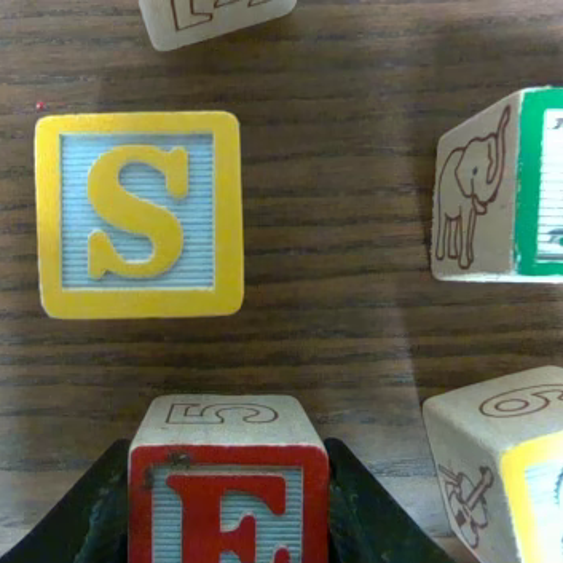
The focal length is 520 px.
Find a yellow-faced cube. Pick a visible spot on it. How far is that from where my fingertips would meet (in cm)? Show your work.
Where the fingertips would meet: at (214, 470), depth ~ 9.5 cm
Yellow-faced cube: at (136, 169), depth ~ 7.5 cm
Forward = object depth - fingertip depth = 7.5 - 9.5 = -2.0 cm
Right of the fingertips ~ -1.1 cm
Down from the fingertips ~ -5.1 cm
Distance = sqrt(forward**2 + right**2 + down**2) = sqrt((-2.0)**2 + (-1.1)**2 + (-5.1)**2) = 5.6 cm
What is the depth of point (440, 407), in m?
0.100
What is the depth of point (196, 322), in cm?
10.6
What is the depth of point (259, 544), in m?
0.076
